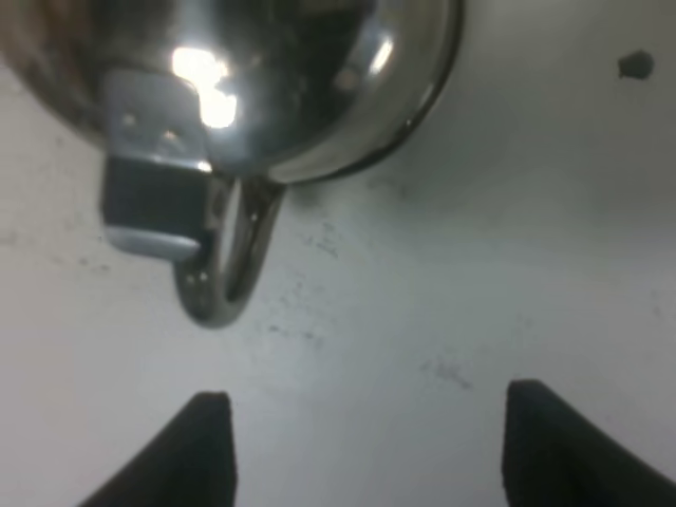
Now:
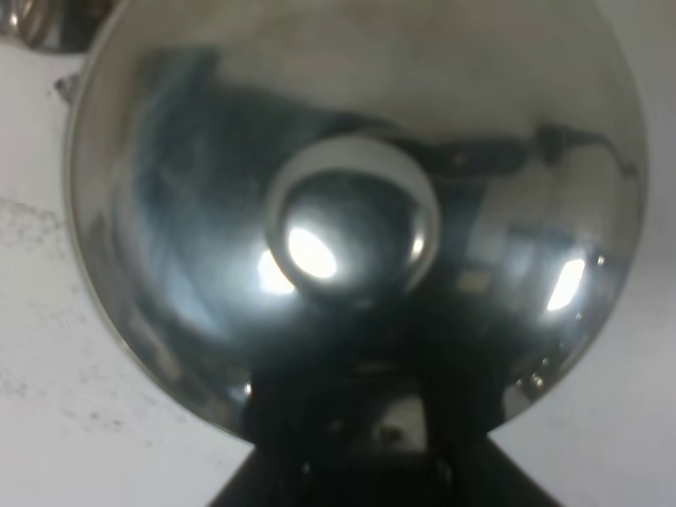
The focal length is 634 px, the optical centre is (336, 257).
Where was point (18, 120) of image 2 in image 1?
out of view
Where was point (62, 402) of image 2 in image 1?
[51, 250]
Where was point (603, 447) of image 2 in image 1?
[541, 273]
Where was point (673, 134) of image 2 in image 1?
out of view
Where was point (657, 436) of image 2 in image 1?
[590, 261]
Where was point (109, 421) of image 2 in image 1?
[94, 266]
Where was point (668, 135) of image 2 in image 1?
out of view
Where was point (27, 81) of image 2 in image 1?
out of view
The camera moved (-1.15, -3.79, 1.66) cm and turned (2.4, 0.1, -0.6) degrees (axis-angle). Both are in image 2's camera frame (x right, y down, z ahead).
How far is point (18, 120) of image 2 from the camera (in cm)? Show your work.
In image 1: out of view, so can't triangulate
Depth ≈ 18.0 cm
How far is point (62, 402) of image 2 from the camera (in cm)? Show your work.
In image 1: (51, 250)
Lens distortion: small
Corrected for the turn = (51, 250) rotated by (-2.4, -0.1, 0.6) degrees = (50, 274)
Shift in y = 274 − 402 = -128 px
Pixels from centre = 274 − 257 = 17 px
Depth = (focal length × move down − pixels from centre × move ahead) ÷ shift = (634 × (-3.79) − 17 × 1.66) ÷ (-128) = (-2402.86 − 28.22) ÷ (-128) = -2431.08 ÷ (-128) = 19.0 cm
